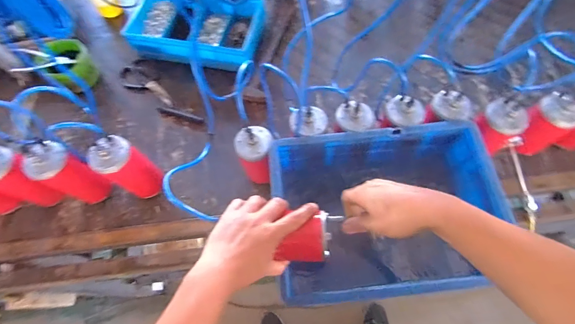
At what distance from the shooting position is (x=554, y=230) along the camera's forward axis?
4.272 ft

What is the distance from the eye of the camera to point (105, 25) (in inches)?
36.06

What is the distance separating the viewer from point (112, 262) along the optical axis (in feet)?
2.151

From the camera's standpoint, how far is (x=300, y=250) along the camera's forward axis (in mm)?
505

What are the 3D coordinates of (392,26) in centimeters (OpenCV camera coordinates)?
(29.7, -38.4, 86.9)

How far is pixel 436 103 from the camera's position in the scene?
0.620m

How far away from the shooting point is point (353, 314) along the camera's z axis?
1.283 metres

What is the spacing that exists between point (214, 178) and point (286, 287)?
0.326 metres

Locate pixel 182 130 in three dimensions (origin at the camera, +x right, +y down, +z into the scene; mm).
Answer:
(-263, -77, 776)

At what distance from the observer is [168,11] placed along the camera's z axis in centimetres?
86.9

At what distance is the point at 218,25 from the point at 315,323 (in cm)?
118.7

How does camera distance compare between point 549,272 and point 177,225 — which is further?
point 177,225

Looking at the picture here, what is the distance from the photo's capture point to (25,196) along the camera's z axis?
0.650 metres

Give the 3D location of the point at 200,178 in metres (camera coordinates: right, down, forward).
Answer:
(-0.204, 0.038, 0.725)

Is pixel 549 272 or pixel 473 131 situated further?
pixel 473 131

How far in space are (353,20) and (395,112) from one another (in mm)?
425

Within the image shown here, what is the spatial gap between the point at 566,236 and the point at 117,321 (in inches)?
78.94

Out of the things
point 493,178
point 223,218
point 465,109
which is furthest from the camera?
point 465,109

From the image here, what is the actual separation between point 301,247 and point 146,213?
400 mm

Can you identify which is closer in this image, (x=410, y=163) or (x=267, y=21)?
(x=410, y=163)

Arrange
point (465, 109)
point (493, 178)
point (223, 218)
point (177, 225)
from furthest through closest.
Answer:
point (177, 225) > point (465, 109) > point (493, 178) > point (223, 218)

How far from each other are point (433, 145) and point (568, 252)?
31.7cm

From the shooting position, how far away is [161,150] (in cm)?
75.9
